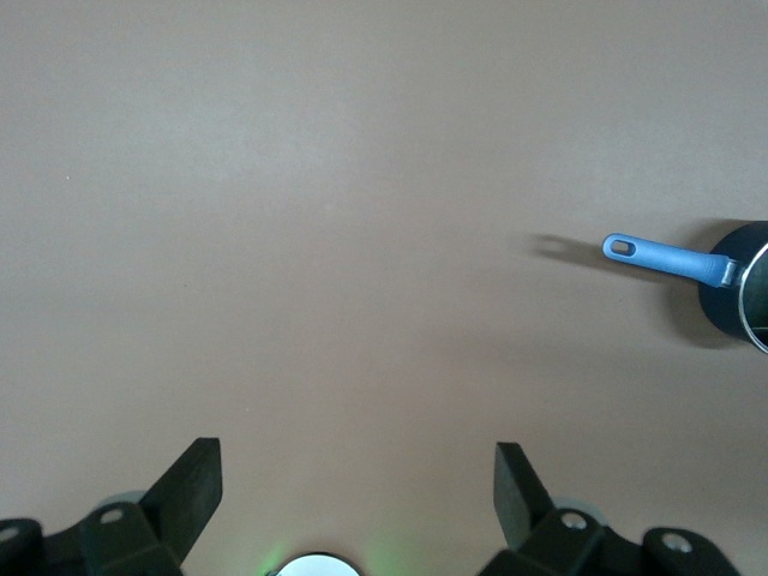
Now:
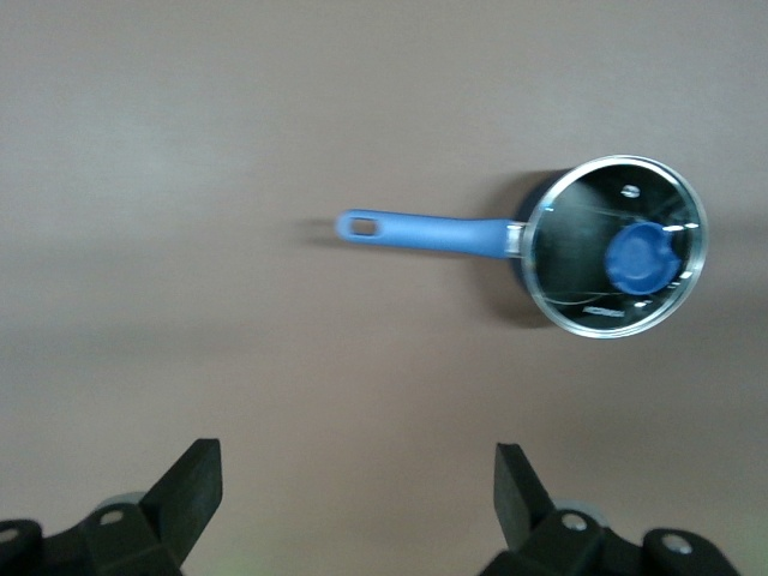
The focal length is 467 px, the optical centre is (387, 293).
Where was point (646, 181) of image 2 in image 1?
out of view
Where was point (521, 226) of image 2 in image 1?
[735, 263]
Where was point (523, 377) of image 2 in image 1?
[690, 388]
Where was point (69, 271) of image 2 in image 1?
[338, 250]
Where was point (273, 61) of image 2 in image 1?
[541, 105]
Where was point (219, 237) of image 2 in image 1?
[466, 238]
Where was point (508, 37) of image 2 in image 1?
[733, 109]
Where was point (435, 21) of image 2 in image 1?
[677, 90]
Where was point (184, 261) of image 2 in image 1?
[434, 254]
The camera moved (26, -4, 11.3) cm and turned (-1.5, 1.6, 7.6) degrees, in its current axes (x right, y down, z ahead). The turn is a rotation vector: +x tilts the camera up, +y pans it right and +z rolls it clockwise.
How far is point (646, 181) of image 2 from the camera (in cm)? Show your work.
In image 1: out of view, so can't triangulate
Depth: about 42.6 cm
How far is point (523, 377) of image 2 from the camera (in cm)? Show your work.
In image 1: (690, 388)
Lens distortion: small
Corrected for the turn = (690, 388) rotated by (1.5, -1.6, -7.6) degrees = (680, 335)
Disparity in x = 680 - 523 = 157 px
Pixels from centre = 680 - 387 = 293 px
Depth = (focal length * move right - pixels from centre * move ahead) / disparity = (467 * 26 - 293 * 11.3) / 157 = (12142 - 3310.9) / 157 = 8831.1 / 157 = 56.2 cm
